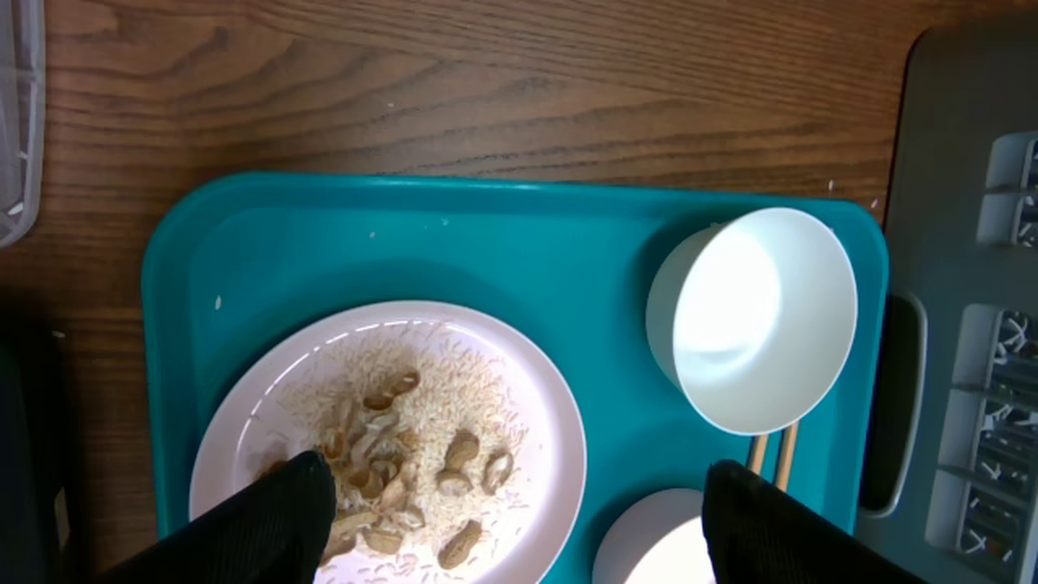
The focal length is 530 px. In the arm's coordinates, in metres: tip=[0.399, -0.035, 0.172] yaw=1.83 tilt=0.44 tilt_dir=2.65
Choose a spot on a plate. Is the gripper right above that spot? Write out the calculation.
Plate: pixel (456, 343)
Going straight down, the gripper lands at: (412, 319)
Offset right in the image ≈ 0.021 m
Offset up in the image ≈ -0.013 m
Image right, in the arm's axes = (cos(yaw), sin(yaw)) = (cos(1.83), sin(1.83)) = (-0.256, 0.967)
Image up, in the arm's axes = (-sin(yaw), cos(yaw)) = (-0.967, -0.256)
Move = offset right × image right + offset up × image up = 0.021 × (-0.256, 0.967) + (-0.013) × (-0.967, -0.256) = (0.007, 0.024) m
Goal = tip + move = (0.399, -0.035) + (0.007, 0.024) = (0.406, -0.011) m
Distance to move = √(0.007² + 0.024²) = 0.025 m
Lined up (within 0.02 m)? 0.025 ≥ 0.02, so no
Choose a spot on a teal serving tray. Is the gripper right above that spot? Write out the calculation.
Teal serving tray: pixel (300, 245)
Going straight down, the gripper lands at: (412, 319)
Offset right in the image ≈ -0.048 m
Offset up in the image ≈ 0.034 m
Image right, in the arm's axes = (cos(yaw), sin(yaw)) = (cos(1.83), sin(1.83)) = (-0.256, 0.967)
Image up, in the arm's axes = (-sin(yaw), cos(yaw)) = (-0.967, -0.256)
Move = offset right × image right + offset up × image up = -0.048 × (-0.256, 0.967) + 0.034 × (-0.967, -0.256) = (-0.021, -0.055) m
Goal = tip + move = (0.399, -0.035) + (-0.021, -0.055) = (0.378, -0.090) m
Distance to move = √((-0.021)² + (-0.055)²) = 0.059 m
Lined up (within 0.02 m)? 0.059 ≥ 0.02, so no
